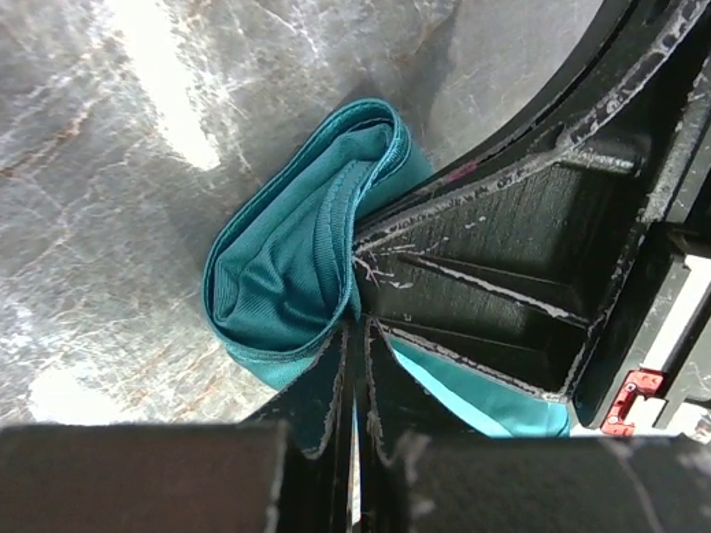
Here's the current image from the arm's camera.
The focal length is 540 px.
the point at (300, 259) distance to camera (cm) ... 14.1
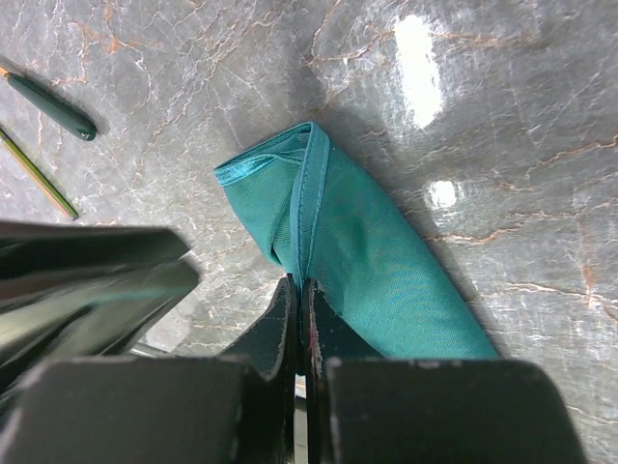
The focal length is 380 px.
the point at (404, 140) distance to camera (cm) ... 15.4
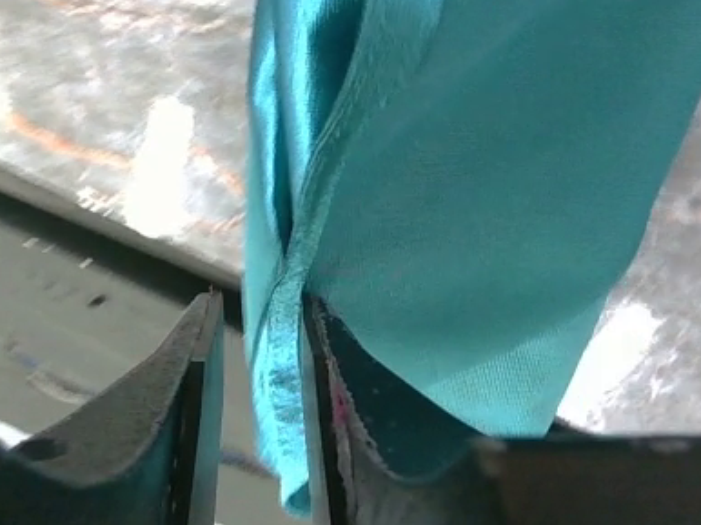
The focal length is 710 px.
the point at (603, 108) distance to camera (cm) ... 13.9
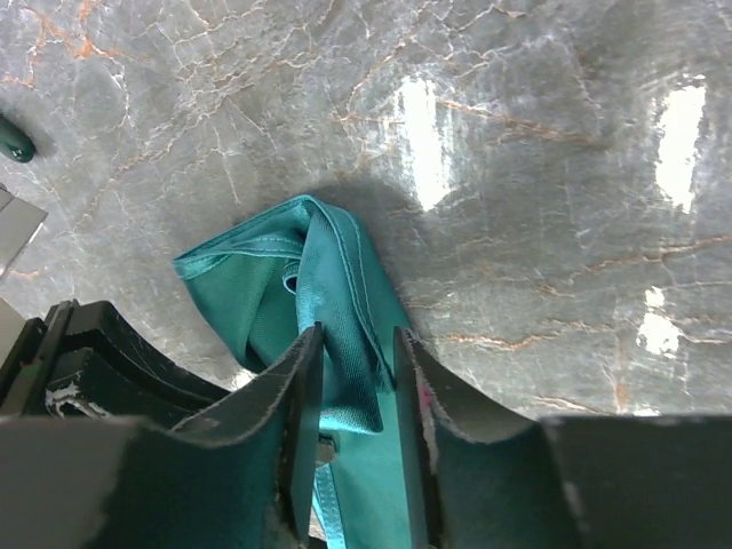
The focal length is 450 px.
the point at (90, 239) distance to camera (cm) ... 25.4
